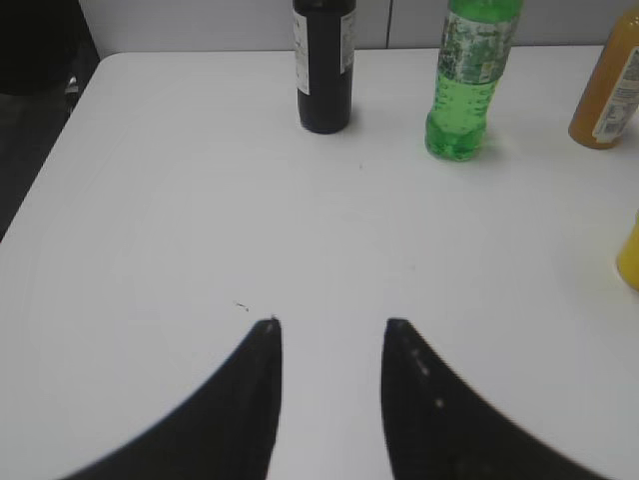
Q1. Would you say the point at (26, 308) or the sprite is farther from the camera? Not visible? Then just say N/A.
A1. The sprite.

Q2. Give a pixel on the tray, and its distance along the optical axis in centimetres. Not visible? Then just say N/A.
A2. N/A

